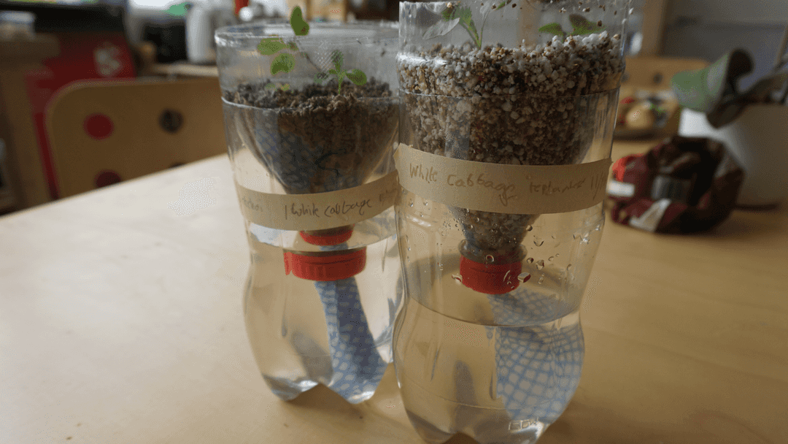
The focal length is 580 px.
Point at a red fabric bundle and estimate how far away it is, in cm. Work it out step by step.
Location: (676, 186)
Edge pixels: (611, 197), (743, 175)
Apparent size = √((743 − 611)² + (197 − 175)²) = 134 px
Actual size ≈ 13.0 cm
Depth = focal length × actual size ÷ apparent size = 580 × 13.0 ÷ 134 = 56.3 cm
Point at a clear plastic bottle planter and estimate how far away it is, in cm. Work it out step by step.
Location: (317, 198)
Edge pixels: (311, 25), (329, 387)
Apparent size = √((329 − 311)² + (387 − 25)²) = 362 px
Actual size ≈ 19.8 cm
Depth = focal length × actual size ÷ apparent size = 580 × 19.8 ÷ 362 = 31.7 cm
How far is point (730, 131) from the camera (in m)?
0.601
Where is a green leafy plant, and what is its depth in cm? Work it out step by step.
Location: (290, 58)
Edge pixels: (263, 39), (365, 82)
Apparent size = √((365 − 263)² + (82 − 39)²) = 111 px
Actual size ≈ 5.6 cm
Depth = focal length × actual size ÷ apparent size = 580 × 5.6 ÷ 111 = 29.3 cm
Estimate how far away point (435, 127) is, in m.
0.267
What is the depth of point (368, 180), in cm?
31.8
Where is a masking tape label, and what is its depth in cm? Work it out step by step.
Location: (501, 183)
Edge pixels: (399, 174), (603, 190)
Apparent size = √((603 − 399)² + (190 − 174)²) = 205 px
Actual size ≈ 9.3 cm
Depth = focal length × actual size ÷ apparent size = 580 × 9.3 ÷ 205 = 26.3 cm
